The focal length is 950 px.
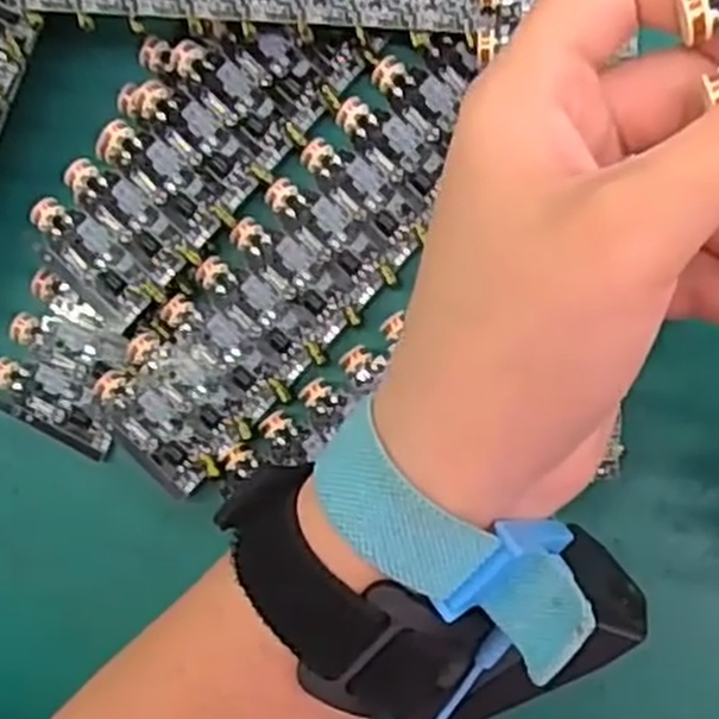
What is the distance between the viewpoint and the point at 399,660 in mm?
194

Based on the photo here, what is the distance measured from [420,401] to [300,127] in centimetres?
13.7

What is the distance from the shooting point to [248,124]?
11.49 inches

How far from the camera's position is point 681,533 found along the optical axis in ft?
0.866

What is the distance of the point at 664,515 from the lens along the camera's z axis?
0.869ft

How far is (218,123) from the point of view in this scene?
0.294 m

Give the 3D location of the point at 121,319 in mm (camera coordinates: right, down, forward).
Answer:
(-73, -11, 298)

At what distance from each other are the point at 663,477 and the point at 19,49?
223 mm

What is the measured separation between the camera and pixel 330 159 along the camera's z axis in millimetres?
291

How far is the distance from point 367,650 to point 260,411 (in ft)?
0.362

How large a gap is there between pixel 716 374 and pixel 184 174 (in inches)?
6.52

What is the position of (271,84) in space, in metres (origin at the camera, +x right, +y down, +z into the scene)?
(-0.025, -0.079, 0.293)

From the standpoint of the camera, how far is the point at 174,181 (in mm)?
294

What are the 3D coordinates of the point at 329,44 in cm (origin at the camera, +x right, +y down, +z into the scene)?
(-0.8, -9.0, 29.0)

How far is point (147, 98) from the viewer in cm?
29.7

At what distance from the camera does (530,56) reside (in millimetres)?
187

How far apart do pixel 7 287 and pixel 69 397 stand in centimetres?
4.1
